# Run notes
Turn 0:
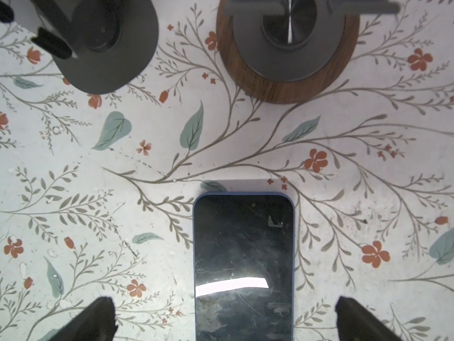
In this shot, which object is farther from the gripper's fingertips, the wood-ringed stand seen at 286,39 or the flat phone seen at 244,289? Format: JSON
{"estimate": "wood-ringed stand"}
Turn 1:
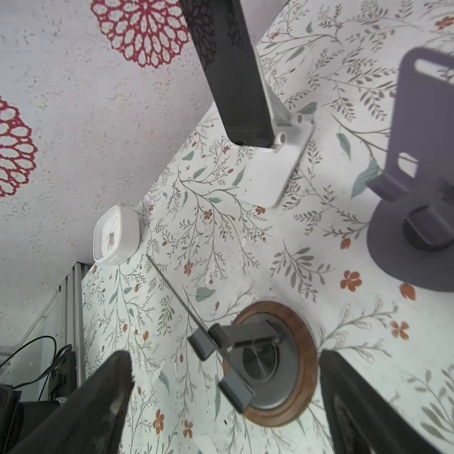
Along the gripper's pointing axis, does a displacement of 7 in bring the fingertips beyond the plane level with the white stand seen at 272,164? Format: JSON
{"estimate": false}
